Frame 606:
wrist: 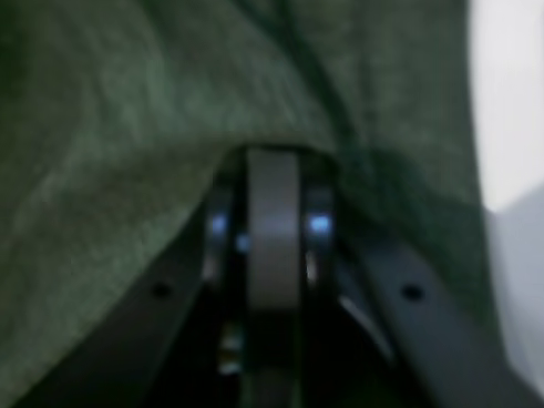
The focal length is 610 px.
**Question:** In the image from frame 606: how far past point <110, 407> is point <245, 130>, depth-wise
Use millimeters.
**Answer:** about 56 mm

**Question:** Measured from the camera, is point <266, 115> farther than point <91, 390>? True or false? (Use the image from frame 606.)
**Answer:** true

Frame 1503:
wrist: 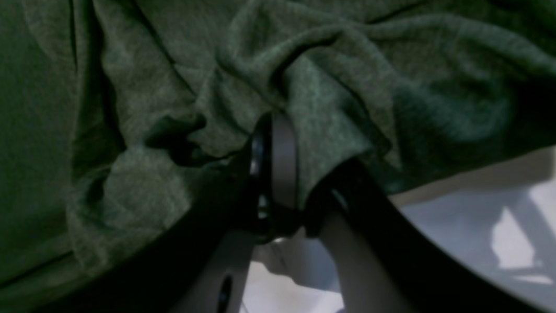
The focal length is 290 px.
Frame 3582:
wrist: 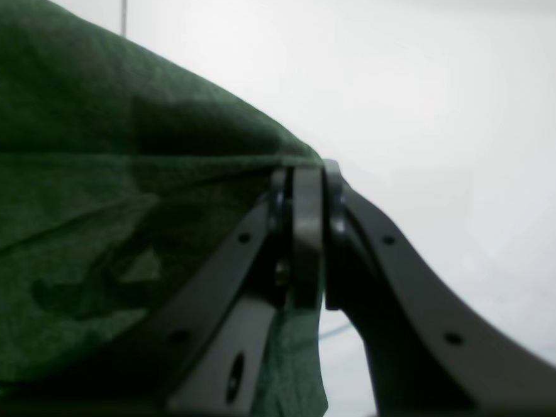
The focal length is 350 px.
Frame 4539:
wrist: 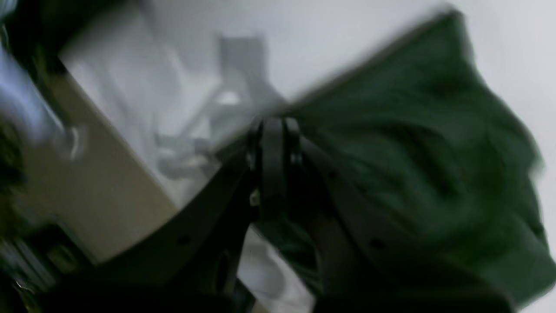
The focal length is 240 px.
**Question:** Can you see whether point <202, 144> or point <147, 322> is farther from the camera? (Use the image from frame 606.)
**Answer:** point <202, 144>

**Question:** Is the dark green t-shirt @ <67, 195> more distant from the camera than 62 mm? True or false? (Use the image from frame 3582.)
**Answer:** true

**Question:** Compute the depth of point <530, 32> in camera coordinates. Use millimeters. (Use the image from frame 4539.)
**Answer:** about 146 mm

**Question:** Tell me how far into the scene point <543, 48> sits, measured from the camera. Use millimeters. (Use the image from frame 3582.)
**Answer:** about 168 mm

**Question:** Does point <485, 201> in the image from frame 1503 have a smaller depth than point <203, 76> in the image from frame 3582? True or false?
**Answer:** true

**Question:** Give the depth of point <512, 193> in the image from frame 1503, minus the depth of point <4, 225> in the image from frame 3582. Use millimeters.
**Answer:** -32 mm

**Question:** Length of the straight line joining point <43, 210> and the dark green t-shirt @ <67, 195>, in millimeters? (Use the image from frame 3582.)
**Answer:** about 10 mm

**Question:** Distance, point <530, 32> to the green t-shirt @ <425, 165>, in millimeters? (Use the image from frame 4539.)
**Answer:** about 103 mm

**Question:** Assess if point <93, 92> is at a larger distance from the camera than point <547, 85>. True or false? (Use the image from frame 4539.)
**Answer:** true

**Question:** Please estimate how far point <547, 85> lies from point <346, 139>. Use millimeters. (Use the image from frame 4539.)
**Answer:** about 133 mm

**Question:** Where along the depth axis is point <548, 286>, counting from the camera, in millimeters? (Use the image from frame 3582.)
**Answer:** about 229 mm

